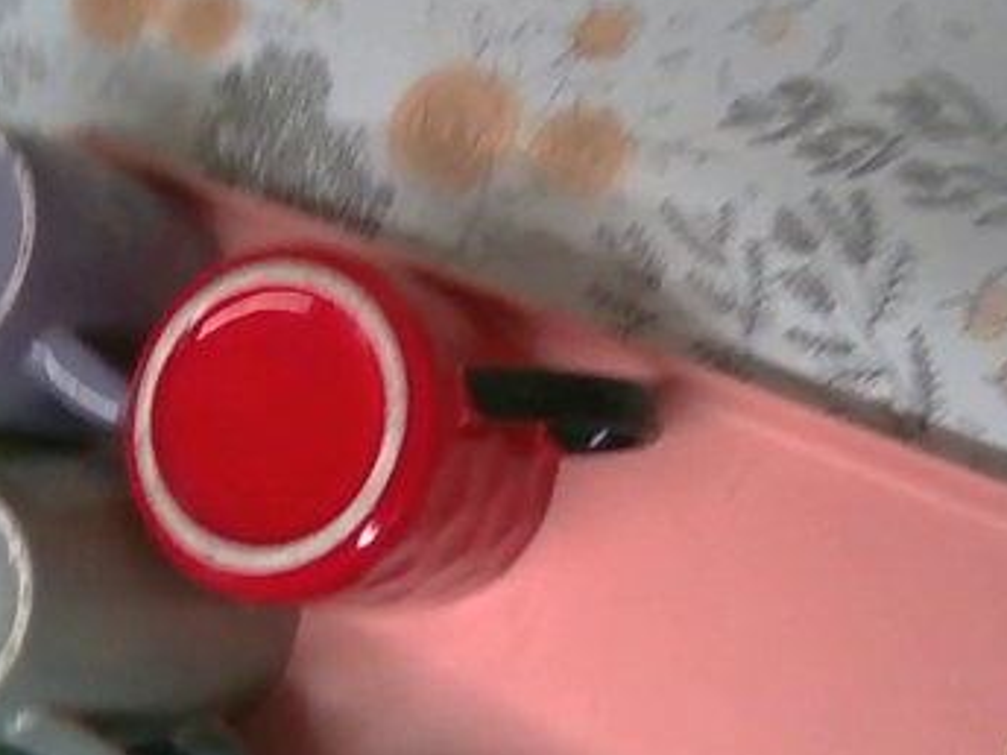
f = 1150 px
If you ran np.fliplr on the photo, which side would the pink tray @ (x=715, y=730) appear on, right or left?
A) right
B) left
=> B
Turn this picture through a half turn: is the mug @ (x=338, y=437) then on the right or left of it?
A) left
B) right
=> B
